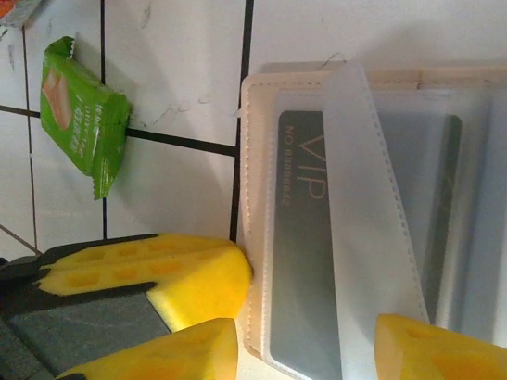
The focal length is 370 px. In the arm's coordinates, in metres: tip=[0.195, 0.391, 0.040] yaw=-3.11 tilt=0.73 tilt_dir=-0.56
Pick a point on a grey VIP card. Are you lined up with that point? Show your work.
Grey VIP card: at (300, 281)
Spot straight below the gripper: (330, 320)
Error right in the image ≈ -0.016 m
Error up in the image ≈ 0.007 m
Image right, in the arm's axes = (cos(yaw), sin(yaw)) = (cos(-3.11), sin(-3.11)) = (-1.000, -0.032)
Image up, in the arm's axes = (-sin(yaw), cos(yaw)) = (0.032, -1.000)
Move = error right × image right + error up × image up = -0.016 × (-1.000, -0.032) + 0.007 × (0.032, -1.000) = (0.016, -0.006) m
Goal = tip + move = (0.195, 0.391) + (0.016, -0.006) = (0.211, 0.385) m
Distance to move = √(0.016² + (-0.006)²) = 0.017 m
Lined up (within 0.02 m)? 0.017 < 0.02, so yes
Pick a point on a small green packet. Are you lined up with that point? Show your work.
Small green packet: at (83, 114)
Spot straight below the gripper: (330, 320)
Error right in the image ≈ -0.132 m
Error up in the image ≈ 0.072 m
Image right, in the arm's axes = (cos(yaw), sin(yaw)) = (cos(-3.11), sin(-3.11)) = (-1.000, -0.032)
Image up, in the arm's axes = (-sin(yaw), cos(yaw)) = (0.032, -1.000)
Move = error right × image right + error up × image up = -0.132 × (-1.000, -0.032) + 0.072 × (0.032, -1.000) = (0.134, -0.068) m
Goal = tip + move = (0.195, 0.391) + (0.134, -0.068) = (0.329, 0.323) m
Distance to move = √(0.134² + (-0.068)²) = 0.150 m
Lined up (within 0.02 m)? 0.150 ≥ 0.02, so no
